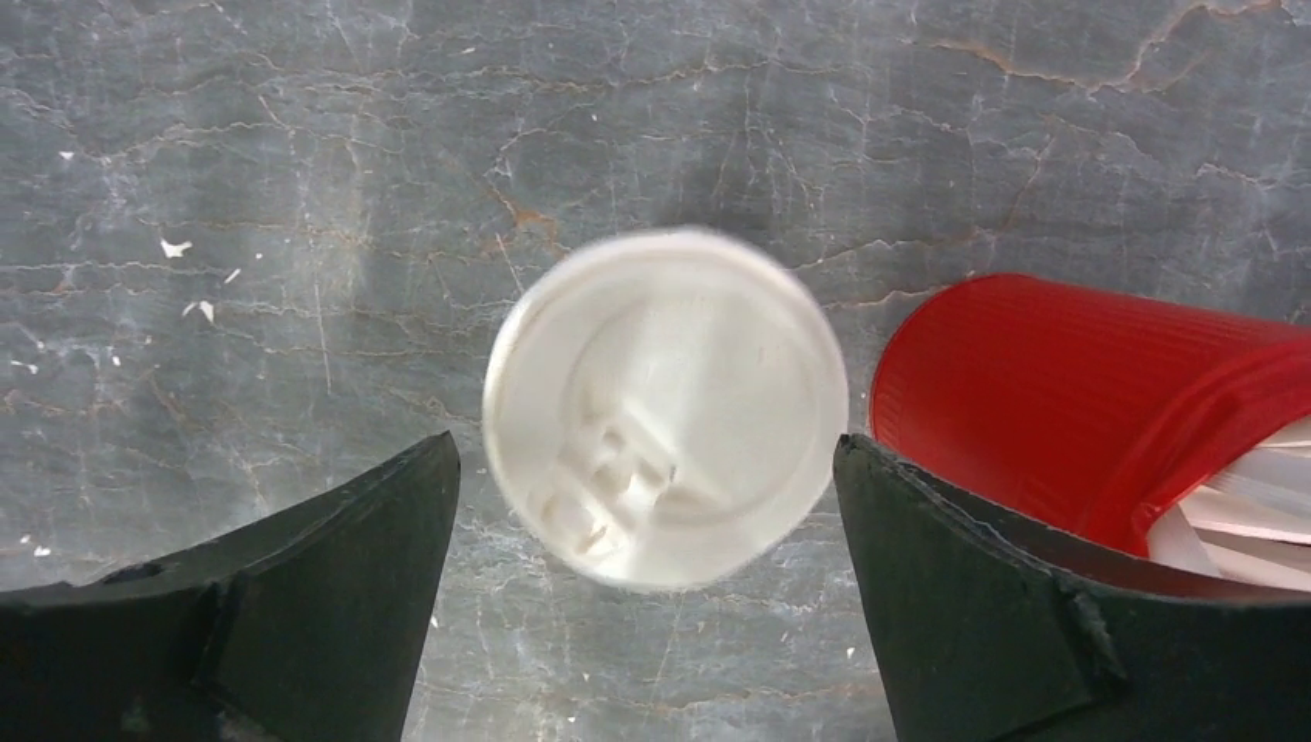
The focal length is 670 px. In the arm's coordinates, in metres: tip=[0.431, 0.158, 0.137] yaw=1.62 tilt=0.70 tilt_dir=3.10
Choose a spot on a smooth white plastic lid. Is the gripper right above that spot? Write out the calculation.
Smooth white plastic lid: pixel (694, 467)
Spot straight below the gripper: (637, 415)
Offset right in the image ~ 0.015 m
Offset up in the image ~ -0.014 m
Image right, in the arm's axes = (cos(yaw), sin(yaw)) = (cos(1.62), sin(1.62)) = (-0.049, 0.999)
Image up, in the arm's axes = (-sin(yaw), cos(yaw)) = (-0.999, -0.049)
Move = offset right * image right + offset up * image up = 0.015 * (-0.049, 0.999) + (-0.014) * (-0.999, -0.049) = (0.013, 0.016) m
Target = tip + move = (0.431, 0.158) + (0.013, 0.016) = (0.444, 0.174) m
Distance to move = sqrt(0.013**2 + 0.016**2) = 0.021 m
Lined up (within 0.02 m)? 0.021 >= 0.02, so no
